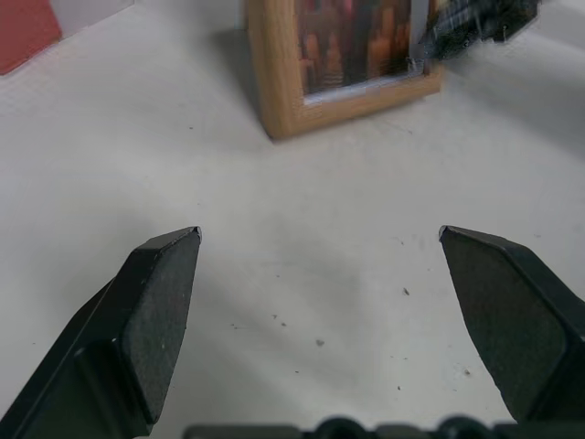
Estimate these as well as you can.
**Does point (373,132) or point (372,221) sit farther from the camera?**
Point (373,132).

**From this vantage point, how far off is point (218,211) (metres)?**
0.179 m.

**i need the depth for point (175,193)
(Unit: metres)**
0.184 m.

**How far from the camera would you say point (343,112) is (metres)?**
0.203 m.

